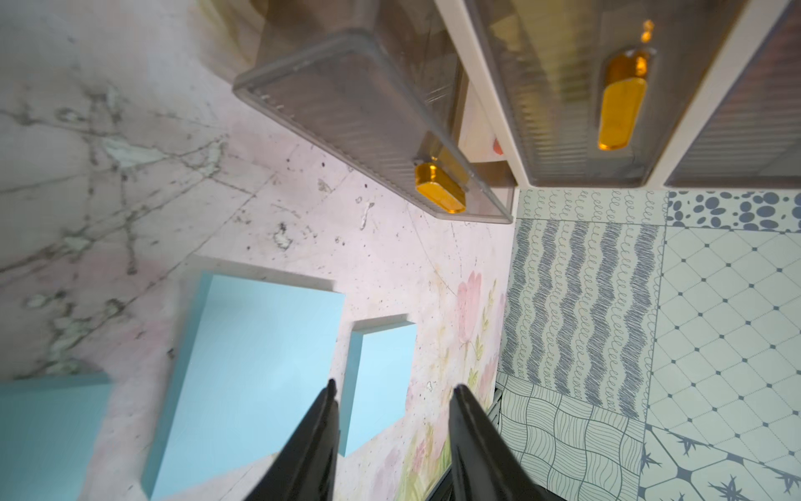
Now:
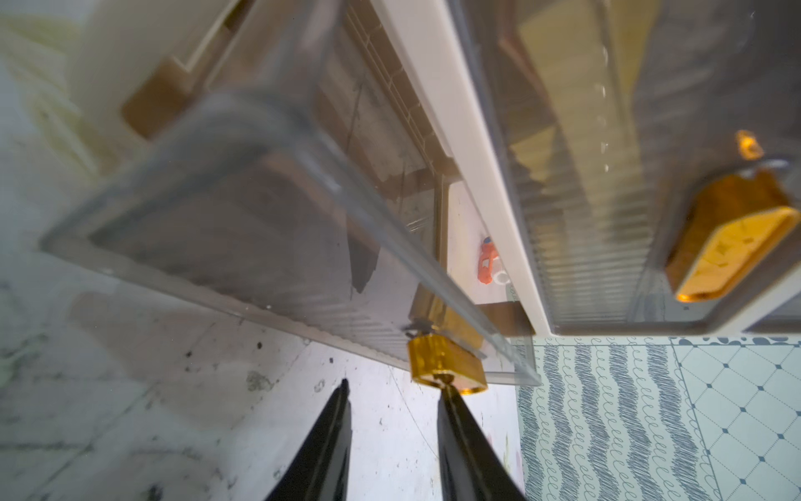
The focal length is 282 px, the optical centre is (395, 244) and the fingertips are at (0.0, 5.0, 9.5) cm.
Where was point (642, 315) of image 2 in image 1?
[596, 171]
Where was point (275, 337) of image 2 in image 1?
[332, 161]
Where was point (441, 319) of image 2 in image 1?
[437, 154]
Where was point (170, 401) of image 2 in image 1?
[282, 184]
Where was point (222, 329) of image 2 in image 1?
[302, 149]
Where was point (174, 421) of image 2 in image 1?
[286, 194]
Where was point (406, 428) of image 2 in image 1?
[415, 244]
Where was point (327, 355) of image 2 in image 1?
[363, 181]
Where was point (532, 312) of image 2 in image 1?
[514, 167]
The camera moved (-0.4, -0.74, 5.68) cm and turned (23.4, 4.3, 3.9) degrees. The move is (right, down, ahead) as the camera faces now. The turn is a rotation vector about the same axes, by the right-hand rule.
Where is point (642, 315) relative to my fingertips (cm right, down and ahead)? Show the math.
Match in image 1: (596, 171)
Lens distortion: small
Corrected for the turn = (596, 171) rotated by (-23.4, -4.3, -3.9) degrees = (559, 277)
Parallax in x = 559 - 642 = -83 px
Pixels from centre = 559 - 395 = 164 px
Depth = (focal length × move right - pixels from centre × move ahead) / parallax = (282 × (-0.4) - 164 × 5.68) / (-83) = (-112.8 - 931.52) / (-83) = -1044.32 / (-83) = 12.6 cm
Right of the camera ≈ 11.1 cm
Down from the camera ≈ 3.0 cm
Offset = (right, down, depth) - fingertips = (11.1, 3.0, 12.6) - (0.0, 5.0, 9.5) = (11.1, -2.0, 3.1) cm
Would the fingertips close on that exact spot? no
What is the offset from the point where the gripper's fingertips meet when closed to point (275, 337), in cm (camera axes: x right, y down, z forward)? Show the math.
Match in image 1: (332, 161)
Lens distortion: small, but non-square pixels can throw off triangulation
Depth ≈ 10.8 cm
Right of the camera ≈ -4.6 cm
Down from the camera ≈ 3.4 cm
Offset = (right, down, depth) - fingertips = (-4.6, 3.4, 10.8) - (0.0, 5.0, 9.5) = (-4.6, -1.6, 1.3) cm
Would the fingertips close on that exact spot? no
